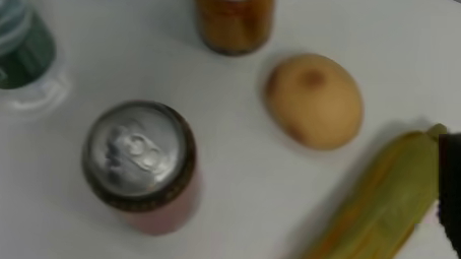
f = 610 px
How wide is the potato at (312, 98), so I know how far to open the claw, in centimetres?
About 7 centimeters, judging by the image.
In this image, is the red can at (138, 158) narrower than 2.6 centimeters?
No
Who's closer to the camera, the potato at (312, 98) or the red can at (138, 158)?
The red can is in front.
